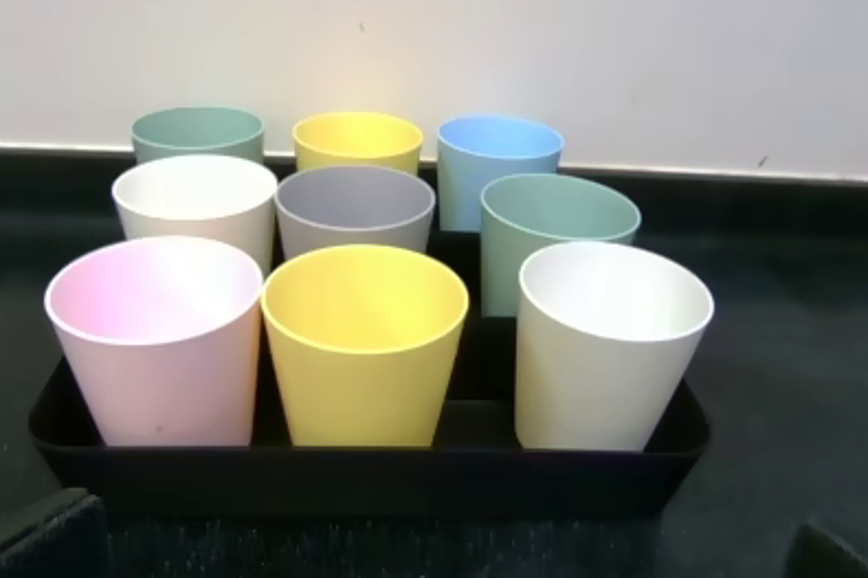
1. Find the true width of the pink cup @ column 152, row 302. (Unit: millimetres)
65 millimeters.
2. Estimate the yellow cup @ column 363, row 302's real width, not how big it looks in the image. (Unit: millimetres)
63 millimeters.
